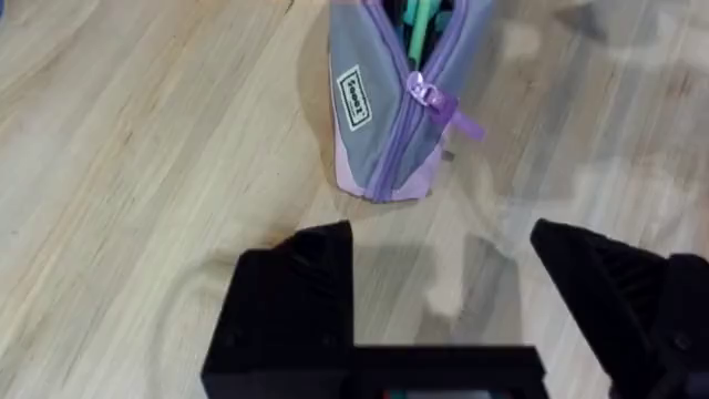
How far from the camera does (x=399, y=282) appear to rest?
30.0 cm

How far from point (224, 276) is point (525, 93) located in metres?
0.284

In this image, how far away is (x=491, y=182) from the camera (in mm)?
322

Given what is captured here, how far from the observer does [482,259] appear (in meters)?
0.308

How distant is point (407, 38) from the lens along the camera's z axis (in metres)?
0.311

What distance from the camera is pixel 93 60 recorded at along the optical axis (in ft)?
1.045

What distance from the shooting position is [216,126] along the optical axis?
0.314 metres

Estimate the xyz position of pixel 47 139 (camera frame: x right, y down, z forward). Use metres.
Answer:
(-0.229, -0.048, 0.303)

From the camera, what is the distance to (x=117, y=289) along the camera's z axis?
11.21 inches

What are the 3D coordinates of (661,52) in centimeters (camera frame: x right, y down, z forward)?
(27.6, -13.4, 35.8)

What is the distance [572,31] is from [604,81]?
5.3 centimetres

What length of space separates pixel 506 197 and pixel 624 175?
10.3cm

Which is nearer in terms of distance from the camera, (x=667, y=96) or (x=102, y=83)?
(x=102, y=83)

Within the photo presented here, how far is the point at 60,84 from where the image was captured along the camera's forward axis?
1.025 ft

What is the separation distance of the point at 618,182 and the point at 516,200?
0.089 m

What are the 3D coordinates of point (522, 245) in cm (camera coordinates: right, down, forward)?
(13.3, 3.3, 31.3)

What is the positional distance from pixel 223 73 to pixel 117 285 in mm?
178

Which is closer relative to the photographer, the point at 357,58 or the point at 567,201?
the point at 357,58

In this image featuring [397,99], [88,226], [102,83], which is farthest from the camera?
[102,83]

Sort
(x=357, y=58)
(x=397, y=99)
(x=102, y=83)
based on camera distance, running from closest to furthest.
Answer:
1. (x=397, y=99)
2. (x=357, y=58)
3. (x=102, y=83)

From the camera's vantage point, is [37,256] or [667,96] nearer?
[37,256]

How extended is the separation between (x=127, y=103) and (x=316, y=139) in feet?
0.486

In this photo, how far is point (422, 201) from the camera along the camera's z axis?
0.314 meters
